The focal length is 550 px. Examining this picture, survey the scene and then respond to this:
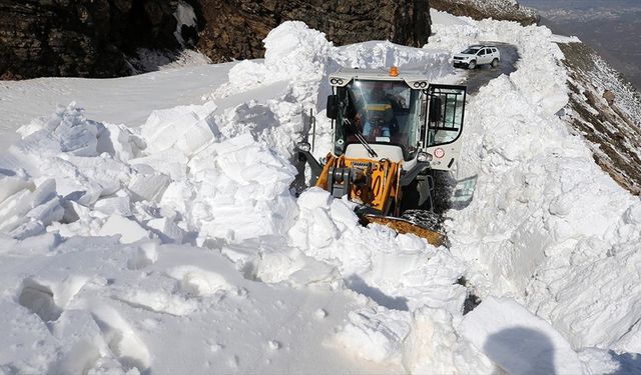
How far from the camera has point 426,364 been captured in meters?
3.36

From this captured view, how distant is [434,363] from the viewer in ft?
10.9

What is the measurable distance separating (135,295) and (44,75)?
40.0 ft

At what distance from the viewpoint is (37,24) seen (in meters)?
14.0

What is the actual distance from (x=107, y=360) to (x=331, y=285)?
6.15ft

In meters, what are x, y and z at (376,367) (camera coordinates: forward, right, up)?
(3.64, 0.37, -1.19)

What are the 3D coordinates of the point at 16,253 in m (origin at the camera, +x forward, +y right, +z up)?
(4.55, -2.50, -0.54)

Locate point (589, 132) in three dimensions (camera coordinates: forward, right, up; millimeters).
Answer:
(14094, 6844, 1402)

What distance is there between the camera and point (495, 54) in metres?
26.2

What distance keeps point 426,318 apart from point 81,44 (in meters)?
14.5

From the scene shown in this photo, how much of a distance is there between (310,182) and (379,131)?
4.95ft

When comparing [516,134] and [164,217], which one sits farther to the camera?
[516,134]

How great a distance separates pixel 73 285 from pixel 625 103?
29.0m

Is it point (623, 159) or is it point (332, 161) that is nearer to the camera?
point (332, 161)

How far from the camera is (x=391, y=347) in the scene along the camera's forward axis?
368cm

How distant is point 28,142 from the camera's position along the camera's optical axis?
6.32m

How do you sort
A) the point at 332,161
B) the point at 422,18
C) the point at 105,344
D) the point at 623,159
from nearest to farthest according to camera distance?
1. the point at 105,344
2. the point at 332,161
3. the point at 623,159
4. the point at 422,18

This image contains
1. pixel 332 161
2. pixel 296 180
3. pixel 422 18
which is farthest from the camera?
pixel 422 18

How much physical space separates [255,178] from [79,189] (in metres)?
1.93

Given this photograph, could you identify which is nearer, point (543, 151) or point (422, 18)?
point (543, 151)

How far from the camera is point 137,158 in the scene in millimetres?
7102

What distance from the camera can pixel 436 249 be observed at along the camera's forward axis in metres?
6.86

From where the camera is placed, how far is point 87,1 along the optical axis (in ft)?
50.9
